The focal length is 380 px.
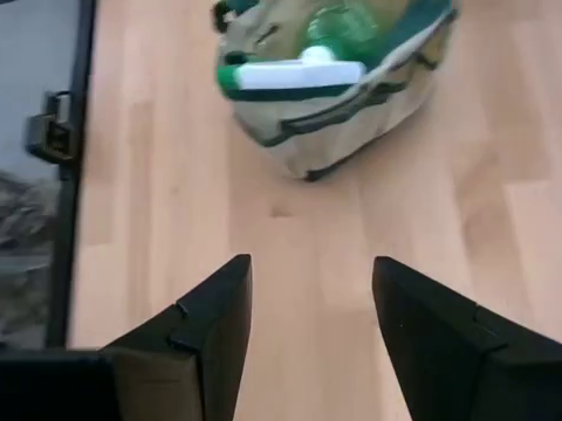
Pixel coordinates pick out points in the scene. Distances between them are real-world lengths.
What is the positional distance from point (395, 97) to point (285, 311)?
0.22 m

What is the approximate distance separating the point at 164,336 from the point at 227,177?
0.37 m

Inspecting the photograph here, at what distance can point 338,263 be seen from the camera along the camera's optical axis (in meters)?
0.38

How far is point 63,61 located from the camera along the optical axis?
0.52 m

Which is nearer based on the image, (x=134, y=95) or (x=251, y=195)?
(x=251, y=195)

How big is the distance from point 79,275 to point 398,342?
16.74 inches

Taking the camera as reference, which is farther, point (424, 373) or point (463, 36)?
point (463, 36)

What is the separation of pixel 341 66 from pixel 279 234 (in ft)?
0.64

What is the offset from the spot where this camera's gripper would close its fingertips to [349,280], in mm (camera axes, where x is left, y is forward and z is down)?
(-56, 263, 50)

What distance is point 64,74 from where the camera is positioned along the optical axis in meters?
0.51

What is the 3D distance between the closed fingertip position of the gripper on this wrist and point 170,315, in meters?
0.05

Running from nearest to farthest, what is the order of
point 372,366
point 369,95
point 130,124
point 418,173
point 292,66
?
point 292,66
point 369,95
point 372,366
point 418,173
point 130,124

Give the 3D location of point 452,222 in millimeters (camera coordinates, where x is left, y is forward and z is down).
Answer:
(-166, 367, 12)

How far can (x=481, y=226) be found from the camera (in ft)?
1.19

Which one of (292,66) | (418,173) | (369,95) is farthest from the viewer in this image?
(418,173)

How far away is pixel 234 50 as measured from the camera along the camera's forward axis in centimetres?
27.7

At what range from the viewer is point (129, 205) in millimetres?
438

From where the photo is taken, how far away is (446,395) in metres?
0.07

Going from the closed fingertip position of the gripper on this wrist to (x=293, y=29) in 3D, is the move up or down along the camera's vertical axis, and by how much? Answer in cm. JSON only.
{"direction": "up", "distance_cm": 15.6}

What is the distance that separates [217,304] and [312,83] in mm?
205

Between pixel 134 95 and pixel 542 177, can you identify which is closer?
pixel 542 177

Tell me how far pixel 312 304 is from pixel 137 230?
0.21 metres

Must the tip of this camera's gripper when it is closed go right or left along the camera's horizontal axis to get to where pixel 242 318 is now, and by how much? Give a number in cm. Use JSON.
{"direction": "left", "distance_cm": 1.9}

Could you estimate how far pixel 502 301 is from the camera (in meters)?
0.34

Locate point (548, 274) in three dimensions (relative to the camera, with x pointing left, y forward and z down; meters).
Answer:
(-0.242, 0.341, 0.058)

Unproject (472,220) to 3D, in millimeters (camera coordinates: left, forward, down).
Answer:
(-185, 365, 10)

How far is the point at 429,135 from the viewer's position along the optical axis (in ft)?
1.29
